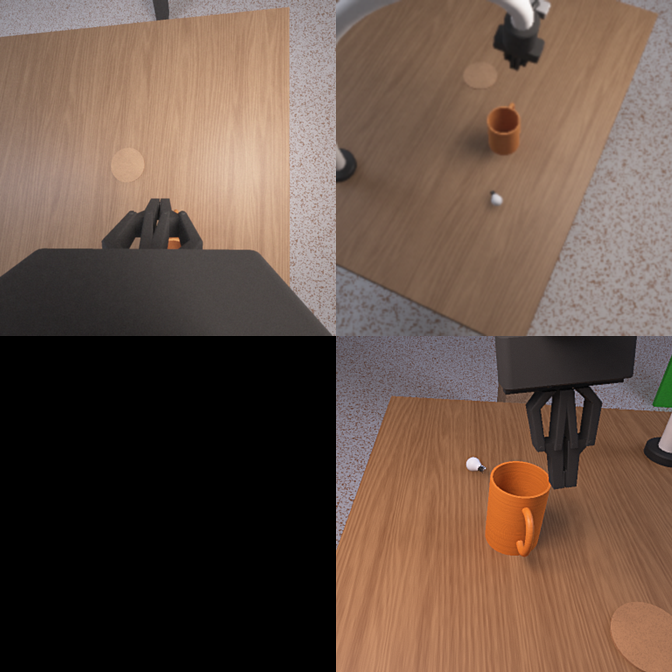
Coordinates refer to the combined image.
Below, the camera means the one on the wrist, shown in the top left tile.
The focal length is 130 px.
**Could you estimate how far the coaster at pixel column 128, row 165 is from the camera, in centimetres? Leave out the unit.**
35

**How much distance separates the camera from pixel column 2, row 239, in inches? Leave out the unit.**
15

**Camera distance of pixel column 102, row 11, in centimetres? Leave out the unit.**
126

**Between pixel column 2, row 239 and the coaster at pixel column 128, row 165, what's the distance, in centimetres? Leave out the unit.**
44

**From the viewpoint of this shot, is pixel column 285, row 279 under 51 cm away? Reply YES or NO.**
YES.

